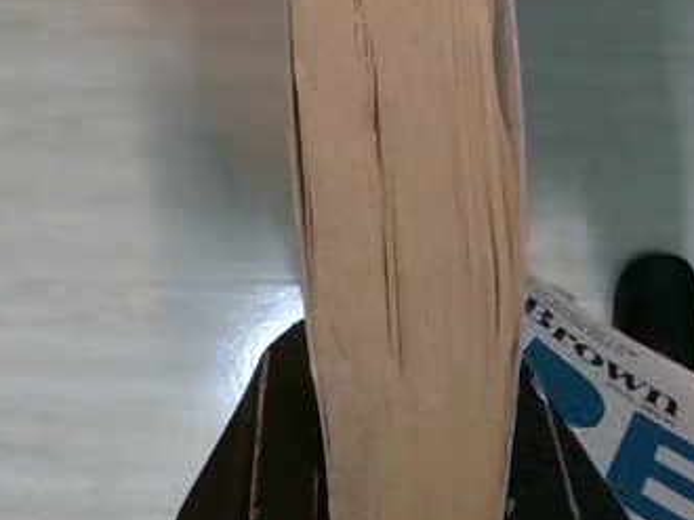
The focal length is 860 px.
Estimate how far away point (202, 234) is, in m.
0.63
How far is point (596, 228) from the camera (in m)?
0.64
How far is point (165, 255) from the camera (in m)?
0.63
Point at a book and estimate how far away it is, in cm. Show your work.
Location: (404, 43)
Edge pixels: (303, 262), (521, 254)
Size in the image = √((521 − 303)² + (262 − 254)²) = 218 px
True size ≈ 1.7 cm
Depth = focal length × true size ÷ size in the image = 860 × 1.7 ÷ 218 = 6.7 cm
